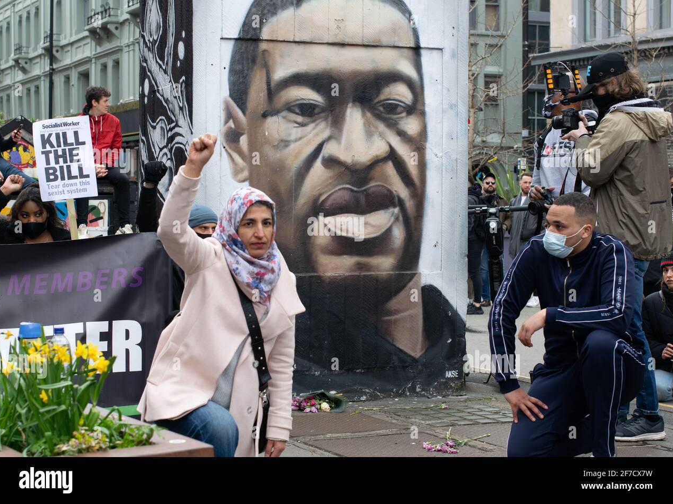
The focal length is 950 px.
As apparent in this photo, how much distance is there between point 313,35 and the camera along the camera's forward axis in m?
7.80

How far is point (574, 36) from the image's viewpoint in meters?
37.2

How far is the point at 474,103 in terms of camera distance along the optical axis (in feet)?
90.8

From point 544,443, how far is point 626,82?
9.81 ft

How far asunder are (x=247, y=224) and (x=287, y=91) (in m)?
3.79

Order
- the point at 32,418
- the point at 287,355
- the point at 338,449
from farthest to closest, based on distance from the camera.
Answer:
the point at 338,449 > the point at 287,355 > the point at 32,418

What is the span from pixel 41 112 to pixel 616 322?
5836cm

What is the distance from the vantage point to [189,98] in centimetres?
750

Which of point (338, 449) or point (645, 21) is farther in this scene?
point (645, 21)

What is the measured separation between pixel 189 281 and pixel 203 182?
3552 millimetres

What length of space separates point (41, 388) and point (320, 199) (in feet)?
15.9

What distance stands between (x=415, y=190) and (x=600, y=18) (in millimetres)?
30302

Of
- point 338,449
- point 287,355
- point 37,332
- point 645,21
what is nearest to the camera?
point 37,332

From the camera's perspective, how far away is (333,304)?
7.86 meters

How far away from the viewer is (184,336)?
4.00 m

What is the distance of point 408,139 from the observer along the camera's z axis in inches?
319

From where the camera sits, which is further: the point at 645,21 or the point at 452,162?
the point at 645,21

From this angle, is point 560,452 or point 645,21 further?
point 645,21

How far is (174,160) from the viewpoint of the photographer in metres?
7.69

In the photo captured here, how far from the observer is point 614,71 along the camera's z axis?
669 cm

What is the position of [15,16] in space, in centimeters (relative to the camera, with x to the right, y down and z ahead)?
(-2114, -1556, 6283)

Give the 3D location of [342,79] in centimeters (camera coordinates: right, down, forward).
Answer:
(5, -142, 788)

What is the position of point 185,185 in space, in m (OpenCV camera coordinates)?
(-0.60, -0.27, 3.80)
